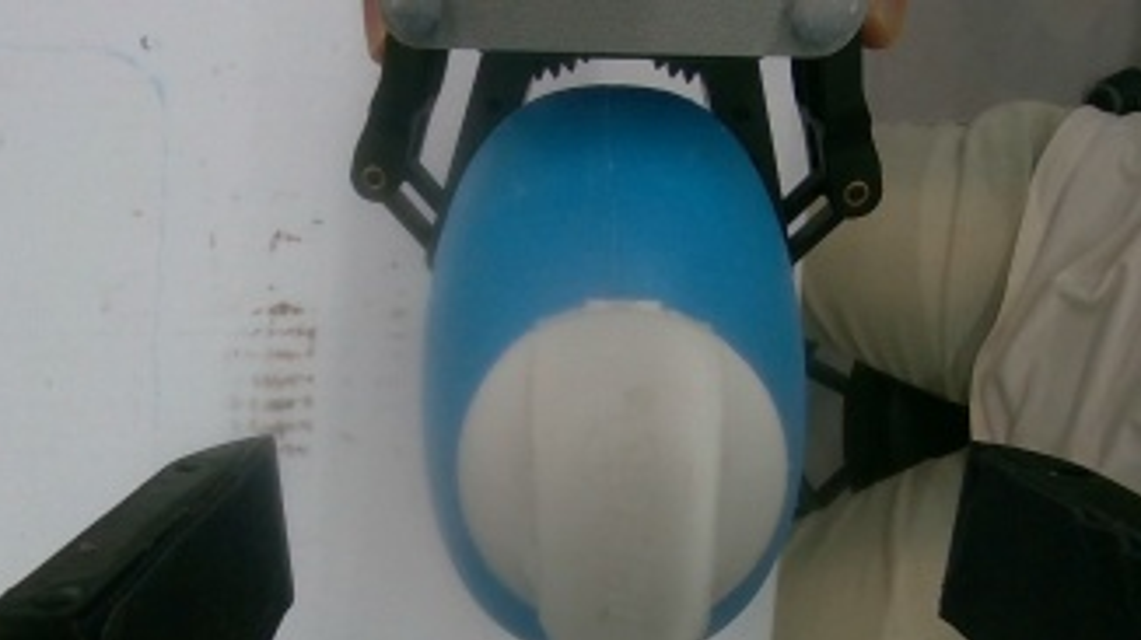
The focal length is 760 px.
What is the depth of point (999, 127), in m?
0.47
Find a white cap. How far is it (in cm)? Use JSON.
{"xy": [624, 452], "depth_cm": 7.8}
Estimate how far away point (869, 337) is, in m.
0.52
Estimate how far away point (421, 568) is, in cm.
37.1
